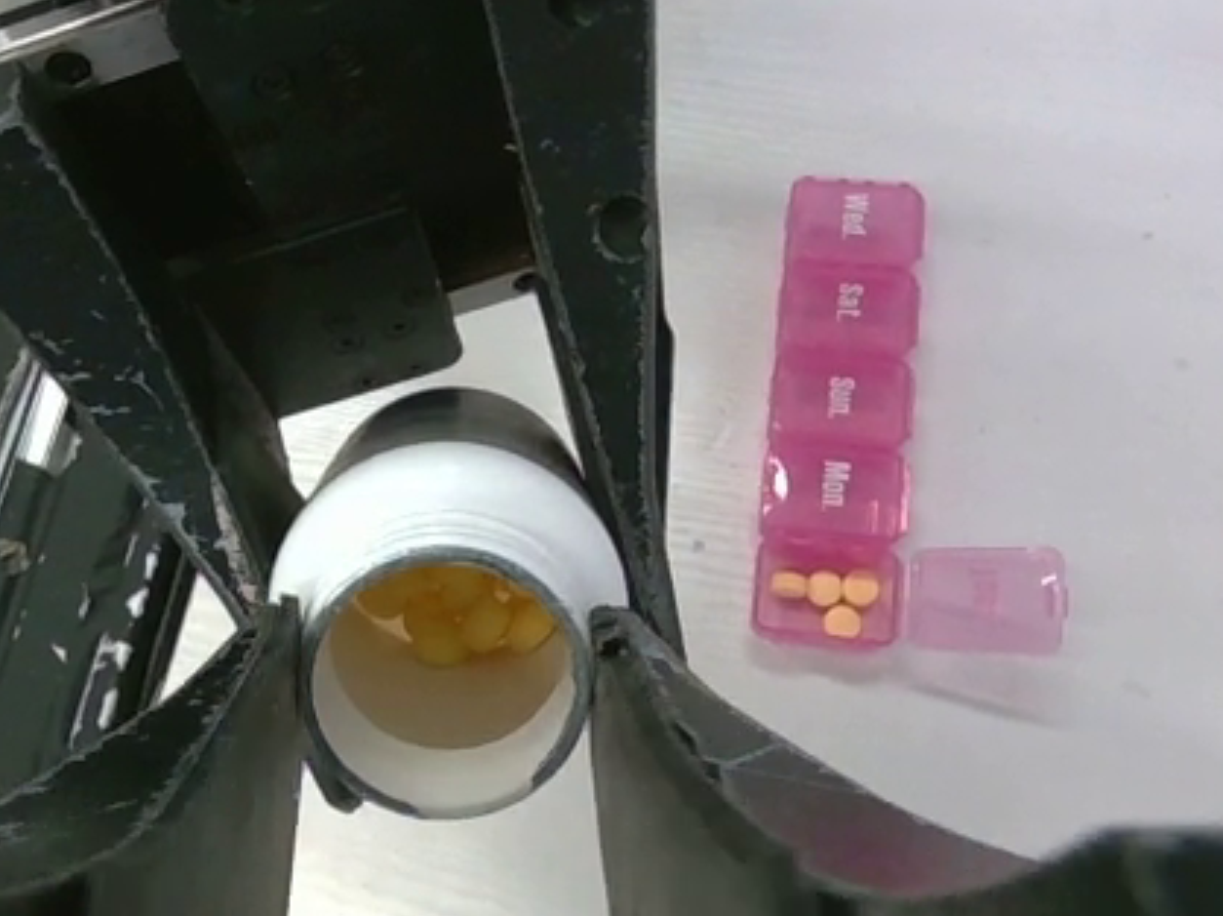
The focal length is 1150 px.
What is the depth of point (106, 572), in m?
0.362
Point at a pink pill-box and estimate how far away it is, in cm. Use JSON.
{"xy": [955, 598], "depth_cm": 30.0}
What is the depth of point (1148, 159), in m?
0.356
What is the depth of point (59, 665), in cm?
35.5
